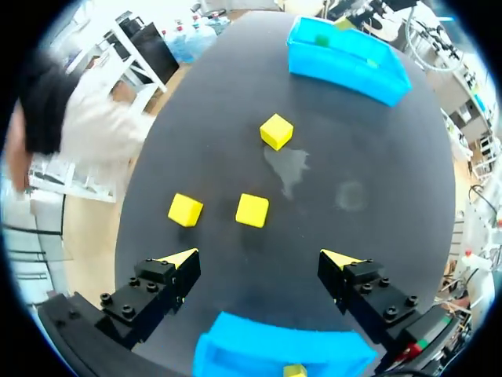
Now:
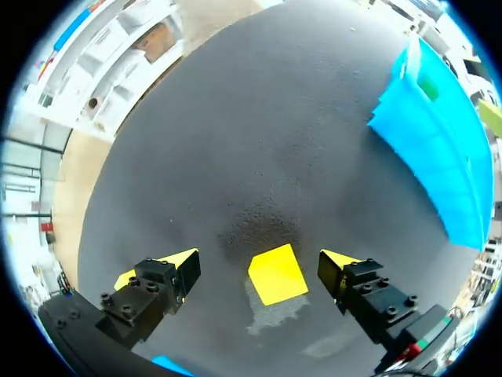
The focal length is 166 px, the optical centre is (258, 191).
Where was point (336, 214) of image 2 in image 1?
[291, 106]
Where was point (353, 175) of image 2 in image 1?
[291, 91]
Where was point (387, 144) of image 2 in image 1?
[304, 74]
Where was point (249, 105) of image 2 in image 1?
[230, 85]
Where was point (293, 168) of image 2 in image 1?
[261, 98]
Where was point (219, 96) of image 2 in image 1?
[213, 87]
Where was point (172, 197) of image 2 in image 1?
[205, 133]
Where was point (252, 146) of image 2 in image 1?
[239, 97]
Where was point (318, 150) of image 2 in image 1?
[269, 88]
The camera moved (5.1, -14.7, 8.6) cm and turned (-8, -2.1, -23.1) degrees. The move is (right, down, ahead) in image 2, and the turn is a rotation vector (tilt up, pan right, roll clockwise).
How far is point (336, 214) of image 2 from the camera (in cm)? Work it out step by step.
Same point in image 1: (291, 106)
Lens distortion: too large to triangulate
Depth: about 12.1 cm
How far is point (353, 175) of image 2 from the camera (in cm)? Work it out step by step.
Same point in image 1: (291, 91)
Lens distortion: too large to triangulate
Depth: about 12.2 cm
